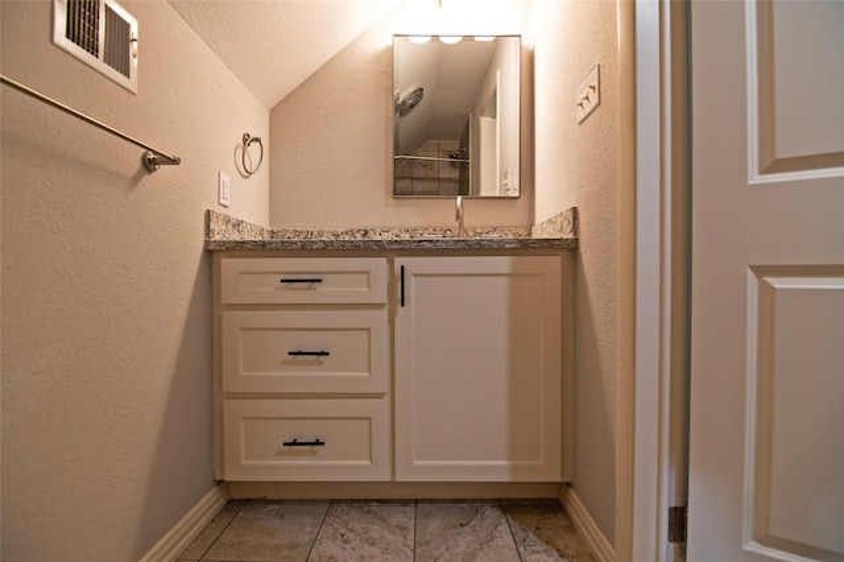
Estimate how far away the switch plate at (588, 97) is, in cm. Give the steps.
Edge pixels: (598, 63), (578, 124)
True size ≈ 18.3 cm
Size in pixels = √((598 - 578)² + (124 - 63)²) = 64 px
Focal length ≈ 380 px
Depth = focal length × true size / size in pixels = 380 × 18.3 / 64 = 108.7 cm
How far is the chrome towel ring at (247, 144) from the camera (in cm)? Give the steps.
Edge pixels: (248, 132), (248, 176)
True size ≈ 17.6 cm
Size in pixels = 176 - 132 = 44 px
Depth = focal length × true size / size in pixels = 380 × 17.6 / 44 = 152.0 cm
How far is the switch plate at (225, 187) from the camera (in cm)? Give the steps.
Edge pixels: (224, 172), (224, 207)
True size ≈ 12.4 cm
Size in pixels = 207 - 172 = 35 px
Depth = focal length × true size / size in pixels = 380 × 12.4 / 35 = 134.6 cm
